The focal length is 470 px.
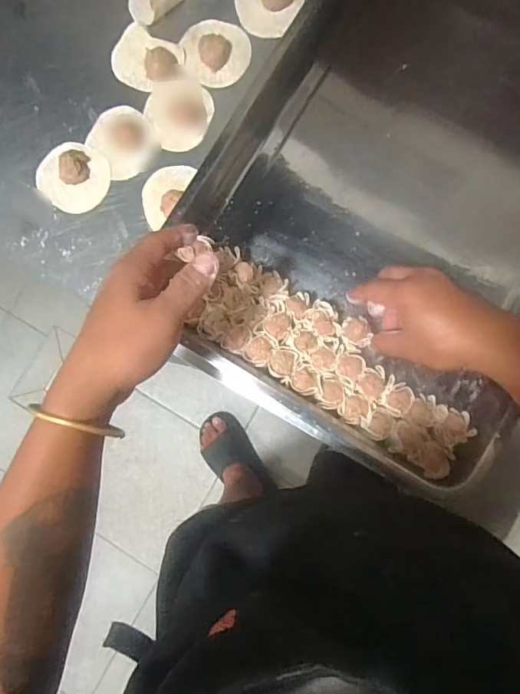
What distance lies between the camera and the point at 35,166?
54.2 cm

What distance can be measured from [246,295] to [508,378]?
0.820 ft

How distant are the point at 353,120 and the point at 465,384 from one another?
0.632 metres

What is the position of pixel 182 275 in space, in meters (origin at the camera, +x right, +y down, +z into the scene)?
(-0.056, -0.051, 0.339)

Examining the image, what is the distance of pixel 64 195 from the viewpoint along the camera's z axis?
0.531 metres

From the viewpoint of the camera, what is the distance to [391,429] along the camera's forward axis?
0.459 metres

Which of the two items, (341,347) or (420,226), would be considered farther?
(420,226)

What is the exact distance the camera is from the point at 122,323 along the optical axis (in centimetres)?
31.2

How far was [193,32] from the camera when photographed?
21.40 inches

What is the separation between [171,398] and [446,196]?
2.815 feet

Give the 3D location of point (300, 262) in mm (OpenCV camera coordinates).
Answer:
(45, -94, 519)

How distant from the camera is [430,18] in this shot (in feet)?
1.894

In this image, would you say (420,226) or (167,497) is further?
(167,497)

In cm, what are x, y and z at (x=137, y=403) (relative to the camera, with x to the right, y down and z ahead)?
(-35.6, 16.4, 135.9)

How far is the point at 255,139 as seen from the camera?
514 millimetres

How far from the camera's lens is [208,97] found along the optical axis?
53.4 cm

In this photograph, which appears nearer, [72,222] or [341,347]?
[341,347]

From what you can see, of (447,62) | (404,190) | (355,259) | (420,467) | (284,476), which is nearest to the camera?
(420,467)

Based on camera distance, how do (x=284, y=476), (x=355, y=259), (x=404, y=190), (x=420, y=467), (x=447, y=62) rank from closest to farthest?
(x=420, y=467) → (x=355, y=259) → (x=447, y=62) → (x=404, y=190) → (x=284, y=476)

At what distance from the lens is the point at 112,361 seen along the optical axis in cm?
30.4

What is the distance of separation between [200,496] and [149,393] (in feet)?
1.058

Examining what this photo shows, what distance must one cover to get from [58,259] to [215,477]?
897mm

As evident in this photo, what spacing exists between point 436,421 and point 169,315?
0.285 metres
